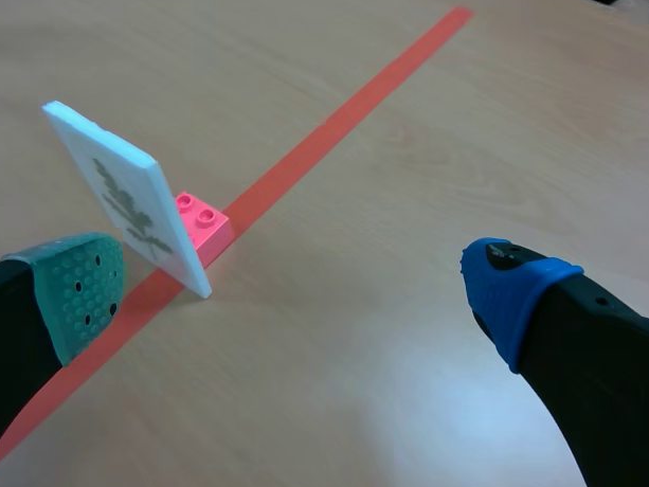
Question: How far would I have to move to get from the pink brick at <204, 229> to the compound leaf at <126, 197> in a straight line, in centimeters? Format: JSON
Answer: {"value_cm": 5}

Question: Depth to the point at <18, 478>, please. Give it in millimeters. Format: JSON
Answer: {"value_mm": 169}

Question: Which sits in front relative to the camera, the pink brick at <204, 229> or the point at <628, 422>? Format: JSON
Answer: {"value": "point at <628, 422>"}

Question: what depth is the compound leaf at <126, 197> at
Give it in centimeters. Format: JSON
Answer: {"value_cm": 17}

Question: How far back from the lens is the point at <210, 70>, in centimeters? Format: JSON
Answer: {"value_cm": 31}

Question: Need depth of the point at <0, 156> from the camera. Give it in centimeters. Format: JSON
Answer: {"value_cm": 26}

